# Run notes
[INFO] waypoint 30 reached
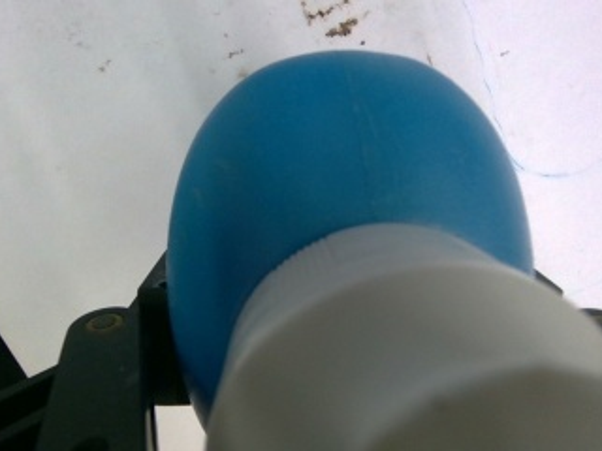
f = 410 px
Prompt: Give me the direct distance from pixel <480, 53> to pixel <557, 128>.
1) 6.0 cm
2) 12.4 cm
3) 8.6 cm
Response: 1) 6.0 cm

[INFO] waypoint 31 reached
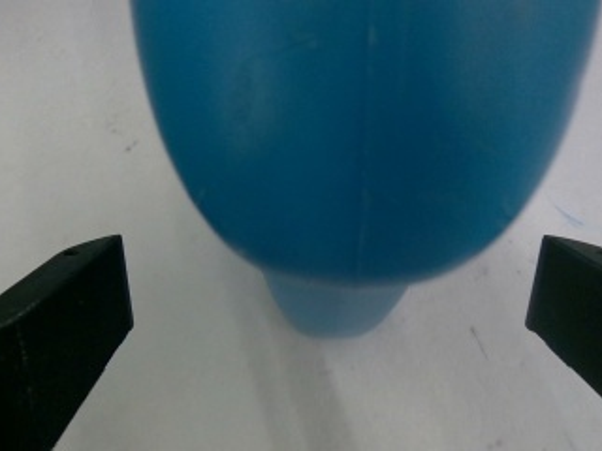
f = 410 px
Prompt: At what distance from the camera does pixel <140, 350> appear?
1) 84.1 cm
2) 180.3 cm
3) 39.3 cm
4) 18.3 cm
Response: 4) 18.3 cm

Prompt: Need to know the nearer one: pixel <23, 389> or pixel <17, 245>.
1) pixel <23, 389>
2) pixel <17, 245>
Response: 1) pixel <23, 389>

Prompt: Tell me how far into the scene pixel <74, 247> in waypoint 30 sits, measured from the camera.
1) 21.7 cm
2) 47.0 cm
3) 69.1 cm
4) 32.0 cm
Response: 1) 21.7 cm

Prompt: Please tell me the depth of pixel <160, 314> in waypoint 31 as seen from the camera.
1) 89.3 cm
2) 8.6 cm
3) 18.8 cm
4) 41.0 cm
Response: 3) 18.8 cm

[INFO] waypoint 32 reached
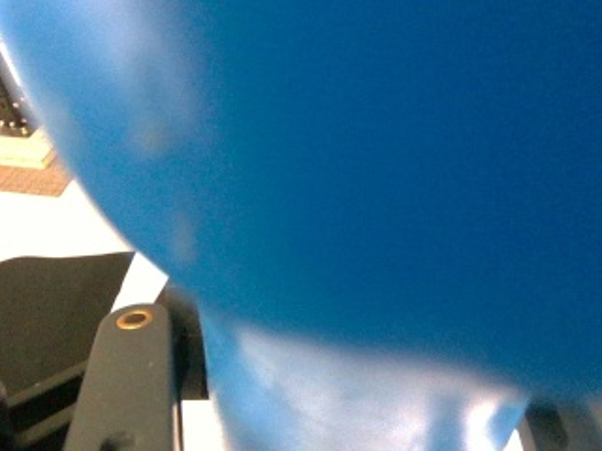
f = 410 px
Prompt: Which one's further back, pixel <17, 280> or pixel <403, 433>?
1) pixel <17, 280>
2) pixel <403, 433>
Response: 1) pixel <17, 280>

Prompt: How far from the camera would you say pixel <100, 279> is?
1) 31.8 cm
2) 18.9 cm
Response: 1) 31.8 cm

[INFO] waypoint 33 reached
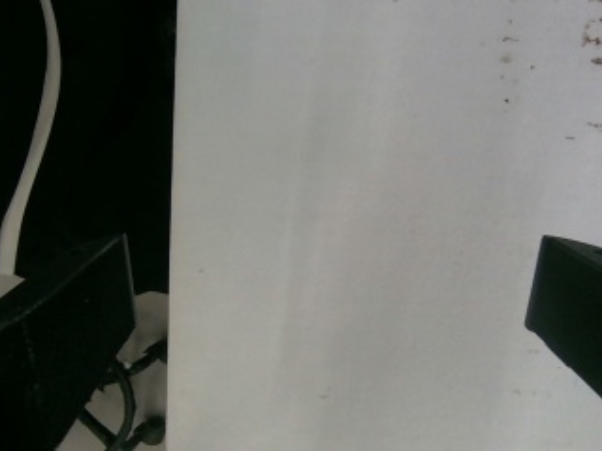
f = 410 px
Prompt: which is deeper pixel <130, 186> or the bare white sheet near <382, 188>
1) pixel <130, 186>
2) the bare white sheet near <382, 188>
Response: 1) pixel <130, 186>

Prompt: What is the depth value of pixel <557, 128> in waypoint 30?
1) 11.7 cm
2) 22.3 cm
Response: 2) 22.3 cm

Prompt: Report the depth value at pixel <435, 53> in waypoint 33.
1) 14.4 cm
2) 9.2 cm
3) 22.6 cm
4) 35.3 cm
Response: 3) 22.6 cm

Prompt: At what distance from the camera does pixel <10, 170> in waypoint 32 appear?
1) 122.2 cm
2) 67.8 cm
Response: 1) 122.2 cm

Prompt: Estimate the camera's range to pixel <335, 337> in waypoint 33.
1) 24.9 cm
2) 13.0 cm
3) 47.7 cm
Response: 1) 24.9 cm

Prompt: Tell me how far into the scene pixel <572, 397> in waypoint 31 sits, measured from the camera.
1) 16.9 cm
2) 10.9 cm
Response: 1) 16.9 cm

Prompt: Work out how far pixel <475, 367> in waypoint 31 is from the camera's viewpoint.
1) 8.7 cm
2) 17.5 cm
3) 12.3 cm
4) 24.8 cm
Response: 2) 17.5 cm

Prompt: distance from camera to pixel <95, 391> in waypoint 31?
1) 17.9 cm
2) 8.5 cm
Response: 1) 17.9 cm

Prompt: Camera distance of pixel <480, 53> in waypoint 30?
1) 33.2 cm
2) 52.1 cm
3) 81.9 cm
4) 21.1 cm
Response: 4) 21.1 cm

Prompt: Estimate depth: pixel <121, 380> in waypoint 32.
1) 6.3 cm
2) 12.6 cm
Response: 1) 6.3 cm

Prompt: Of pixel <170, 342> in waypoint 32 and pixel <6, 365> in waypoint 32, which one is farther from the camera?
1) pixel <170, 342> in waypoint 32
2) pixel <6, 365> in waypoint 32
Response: 2) pixel <6, 365> in waypoint 32

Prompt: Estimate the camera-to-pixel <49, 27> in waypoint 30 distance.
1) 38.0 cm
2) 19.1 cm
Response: 2) 19.1 cm

